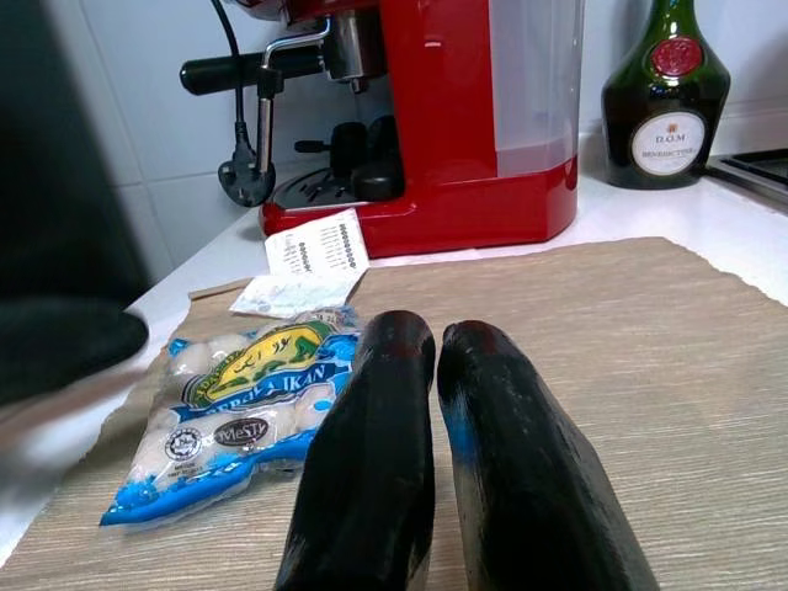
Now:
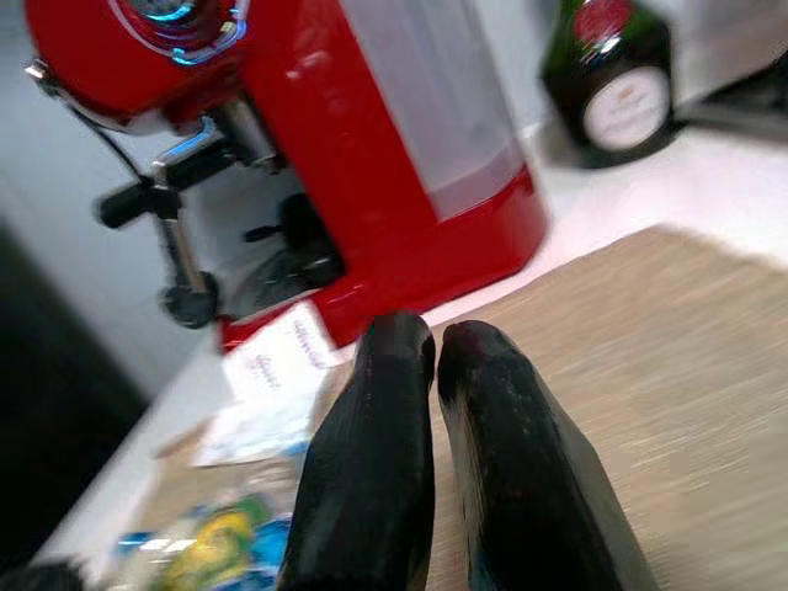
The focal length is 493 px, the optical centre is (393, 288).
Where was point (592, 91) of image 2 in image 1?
[647, 117]
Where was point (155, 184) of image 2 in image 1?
[264, 64]
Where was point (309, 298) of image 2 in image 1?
[359, 208]
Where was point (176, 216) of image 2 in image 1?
[272, 98]
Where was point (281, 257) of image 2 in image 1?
[327, 173]
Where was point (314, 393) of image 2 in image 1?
[349, 283]
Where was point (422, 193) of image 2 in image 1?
[494, 149]
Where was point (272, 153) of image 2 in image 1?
[362, 73]
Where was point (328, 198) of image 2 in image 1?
[409, 127]
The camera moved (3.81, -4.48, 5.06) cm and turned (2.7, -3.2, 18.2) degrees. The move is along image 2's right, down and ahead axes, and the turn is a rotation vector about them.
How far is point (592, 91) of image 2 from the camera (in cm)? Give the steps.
Match in image 1: (647, 117)
Lens distortion: small
Corrected for the turn = (647, 117) rotated by (-2.7, 3.2, -18.2) degrees = (613, 63)
Disparity in y = 63 − 91 = -28 px
Pixels from centre = 63 − 288 = -225 px
Depth = (focal length × move down − pixels from centre × move ahead) / disparity = (493 × (-4.48) − (-225) × 5.06) / (-28) = (-2208.64 − (-1138.5)) / (-28) = -1070.14 / (-28) = 38.2 cm
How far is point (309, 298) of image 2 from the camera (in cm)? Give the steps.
Match in image 1: (359, 208)
Lens distortion: small
Corrected for the turn = (359, 208) rotated by (-2.7, 3.2, -18.2) degrees = (367, 242)
Disparity in x = 367 − 309 = 58 px
Pixels from centre = 367 − 393 = -26 px
Depth = (focal length × move right − pixels from centre × move ahead) / disparity = (493 × 3.81 − (-26) × 5.06) / 58 = (1878.33 − (-131.56)) / 58 = 2009.89 / 58 = 34.7 cm
